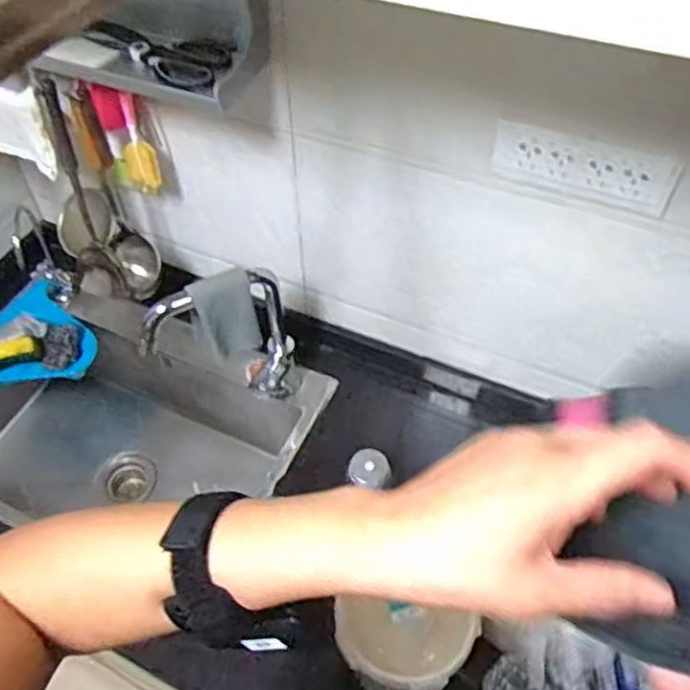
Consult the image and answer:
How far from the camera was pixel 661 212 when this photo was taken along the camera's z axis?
764 mm

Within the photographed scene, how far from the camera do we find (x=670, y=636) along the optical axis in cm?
33.5

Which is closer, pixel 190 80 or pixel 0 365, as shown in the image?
pixel 190 80

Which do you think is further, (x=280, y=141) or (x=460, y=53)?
(x=280, y=141)

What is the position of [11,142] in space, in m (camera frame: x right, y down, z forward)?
(-0.508, -0.308, 1.031)

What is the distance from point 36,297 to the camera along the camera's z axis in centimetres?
126.1

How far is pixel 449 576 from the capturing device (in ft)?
0.964

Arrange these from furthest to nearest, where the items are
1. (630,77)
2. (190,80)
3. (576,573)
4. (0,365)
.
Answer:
1. (0,365)
2. (190,80)
3. (630,77)
4. (576,573)

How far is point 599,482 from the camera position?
0.278 m

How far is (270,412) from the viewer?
135.5cm

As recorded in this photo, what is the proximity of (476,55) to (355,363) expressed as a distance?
55.9cm

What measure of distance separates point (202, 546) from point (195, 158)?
82.4cm

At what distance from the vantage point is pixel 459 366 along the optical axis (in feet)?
3.628

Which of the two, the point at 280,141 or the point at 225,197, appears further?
the point at 225,197

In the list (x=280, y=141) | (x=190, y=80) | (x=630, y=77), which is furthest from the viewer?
(x=280, y=141)

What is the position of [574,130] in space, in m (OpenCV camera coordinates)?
(0.242, -0.227, 0.747)

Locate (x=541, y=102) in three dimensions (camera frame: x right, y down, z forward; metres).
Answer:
(0.206, -0.255, 0.740)

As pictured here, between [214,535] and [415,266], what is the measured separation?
2.442 feet

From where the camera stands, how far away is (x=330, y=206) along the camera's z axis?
0.988 metres

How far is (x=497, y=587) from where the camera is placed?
288 mm

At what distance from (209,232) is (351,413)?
1.267 feet

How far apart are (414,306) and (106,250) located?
0.484m

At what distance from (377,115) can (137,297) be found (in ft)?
1.706
